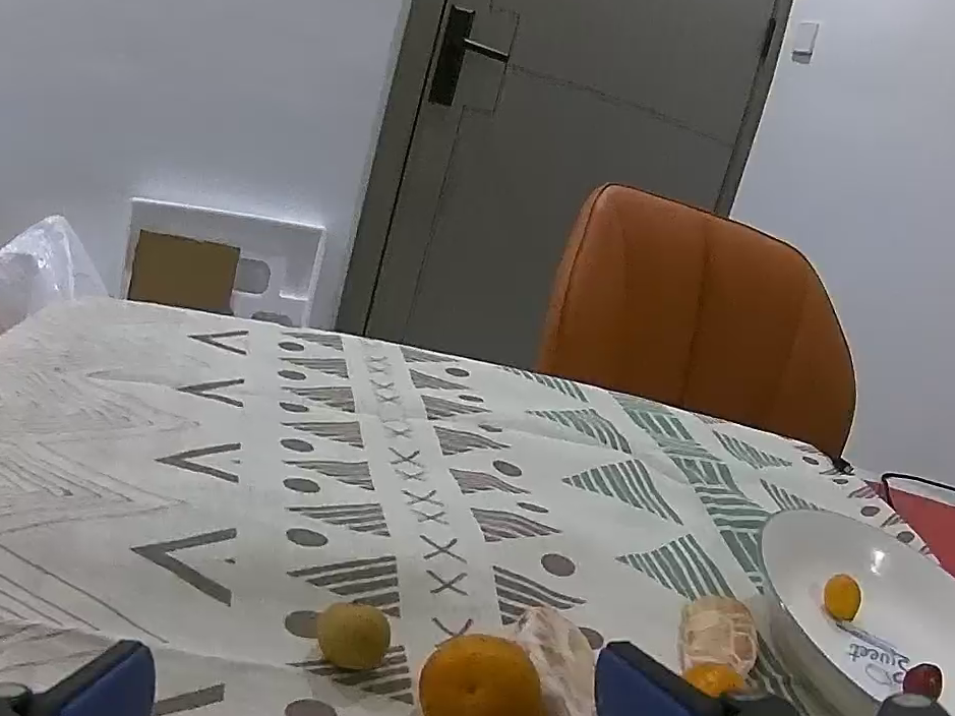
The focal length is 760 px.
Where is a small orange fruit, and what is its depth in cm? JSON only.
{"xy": [478, 683], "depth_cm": 24.9}
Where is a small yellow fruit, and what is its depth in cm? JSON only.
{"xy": [354, 634], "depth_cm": 27.6}
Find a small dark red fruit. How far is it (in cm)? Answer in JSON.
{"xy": [924, 674], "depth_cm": 31.1}
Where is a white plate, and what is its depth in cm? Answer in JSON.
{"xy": [919, 615], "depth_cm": 38.5}
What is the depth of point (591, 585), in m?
0.36
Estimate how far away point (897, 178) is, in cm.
109.8
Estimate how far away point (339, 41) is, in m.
1.48
